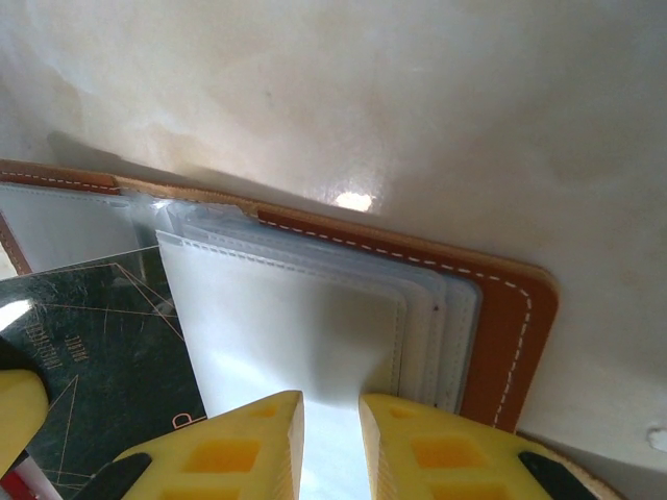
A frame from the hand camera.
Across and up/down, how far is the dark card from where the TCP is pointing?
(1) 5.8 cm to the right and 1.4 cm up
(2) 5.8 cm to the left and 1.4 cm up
(2)
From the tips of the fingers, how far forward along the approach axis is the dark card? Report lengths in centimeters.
1.4 cm
